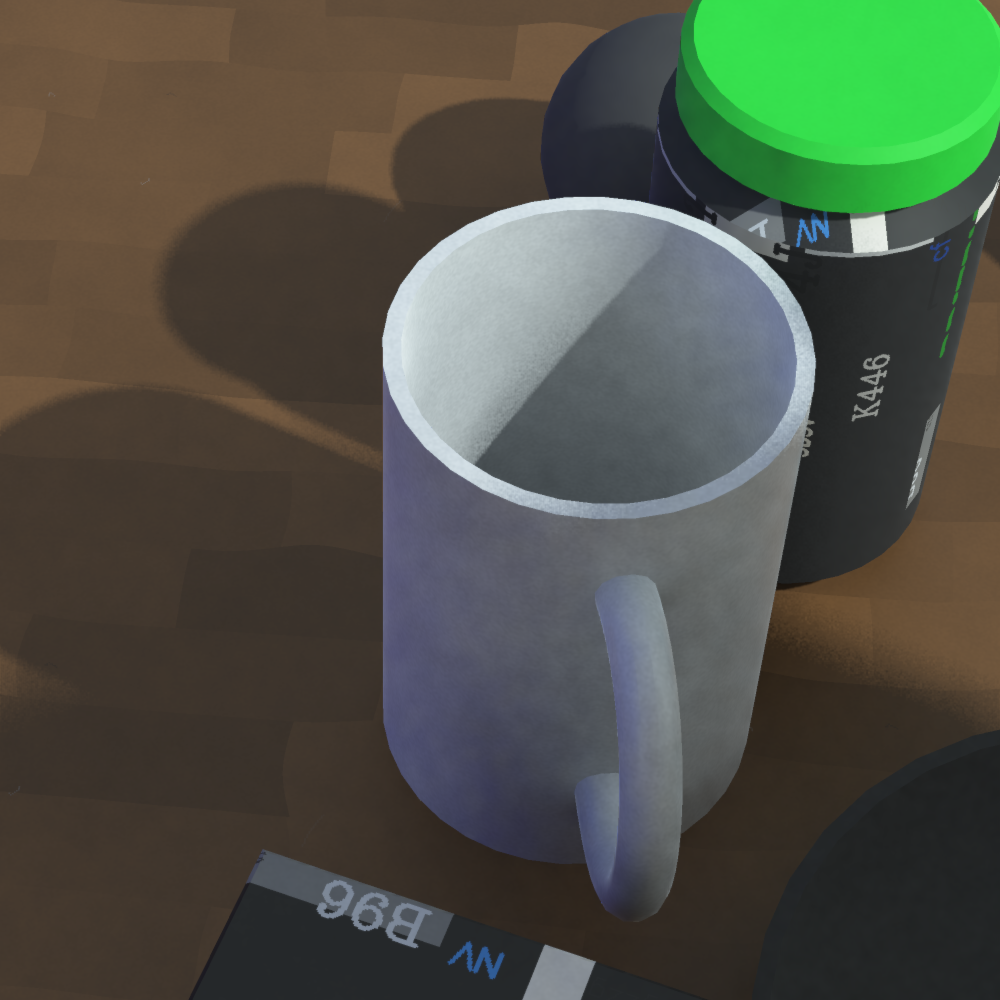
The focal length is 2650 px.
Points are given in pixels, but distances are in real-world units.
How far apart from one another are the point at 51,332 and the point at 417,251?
81 millimetres

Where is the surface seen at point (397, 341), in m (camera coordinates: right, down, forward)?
(-0.016, -0.025, 0.424)

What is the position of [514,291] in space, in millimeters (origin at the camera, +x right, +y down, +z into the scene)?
(2, -36, 456)

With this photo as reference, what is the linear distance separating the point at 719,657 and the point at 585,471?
0.065 meters

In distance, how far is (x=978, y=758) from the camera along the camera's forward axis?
46.7cm

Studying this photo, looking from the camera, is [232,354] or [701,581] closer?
[701,581]

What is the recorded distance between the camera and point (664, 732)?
0.402m

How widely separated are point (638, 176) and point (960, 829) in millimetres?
149

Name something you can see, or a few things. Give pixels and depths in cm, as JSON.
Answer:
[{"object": "mug", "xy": [540, 587], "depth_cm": 41.8}]

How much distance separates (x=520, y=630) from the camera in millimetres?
428

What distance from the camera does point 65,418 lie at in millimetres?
543

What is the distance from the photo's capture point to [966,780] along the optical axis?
46.8cm

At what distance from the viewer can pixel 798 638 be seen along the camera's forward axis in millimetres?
514

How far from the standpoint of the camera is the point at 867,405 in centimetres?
47.7

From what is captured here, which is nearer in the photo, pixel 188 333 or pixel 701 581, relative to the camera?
pixel 701 581

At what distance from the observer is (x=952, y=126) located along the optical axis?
43.5 centimetres

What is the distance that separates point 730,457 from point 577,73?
11.2 cm

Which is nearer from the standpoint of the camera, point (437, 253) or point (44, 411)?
point (437, 253)
